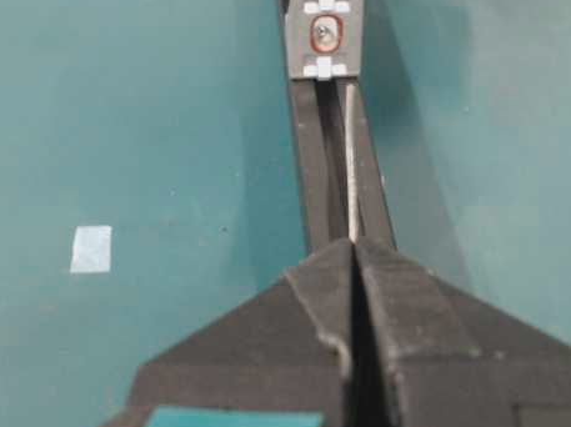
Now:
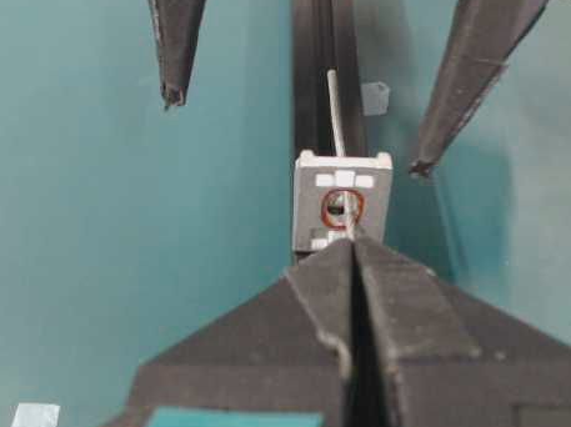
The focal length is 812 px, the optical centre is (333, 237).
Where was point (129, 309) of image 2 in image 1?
[158, 158]
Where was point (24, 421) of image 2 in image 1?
[84, 238]
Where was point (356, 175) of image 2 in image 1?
[335, 1]
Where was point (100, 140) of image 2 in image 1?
[117, 40]
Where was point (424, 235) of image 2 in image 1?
[397, 92]
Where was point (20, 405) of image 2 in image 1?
[79, 228]
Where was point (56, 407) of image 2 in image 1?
[109, 228]
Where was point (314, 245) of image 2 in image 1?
[306, 71]
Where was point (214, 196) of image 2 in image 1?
[218, 75]
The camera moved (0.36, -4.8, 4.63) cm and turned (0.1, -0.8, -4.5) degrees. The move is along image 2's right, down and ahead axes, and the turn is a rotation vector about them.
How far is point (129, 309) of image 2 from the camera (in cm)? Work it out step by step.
In image 1: (158, 158)
Lens distortion: small
Corrected for the turn = (158, 158) rotated by (-0.1, 0.8, 4.5) degrees = (177, 147)
Disparity in y = 147 - 309 = -162 px
Pixels from centre = 147 - 237 = -90 px
Depth = (focal length × move down - pixels from centre × move ahead) / disparity = (812 × (-4.8) - (-90) × 4.63) / (-162) = (-3897.6 - (-416.7)) / (-162) = -3480.9 / (-162) = 21.5 cm
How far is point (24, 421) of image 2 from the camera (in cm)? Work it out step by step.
In image 1: (84, 238)
Lens distortion: small
Corrected for the turn = (84, 238) rotated by (-0.1, 0.8, 4.5) degrees = (97, 220)
Disparity in y = 220 - 421 = -201 px
Pixels from centre = 220 - 237 = -17 px
Depth = (focal length × move down - pixels from centre × move ahead) / disparity = (812 × (-4.8) - (-17) × 4.63) / (-201) = (-3897.6 - (-78.71)) / (-201) = -3818.89 / (-201) = 19.0 cm
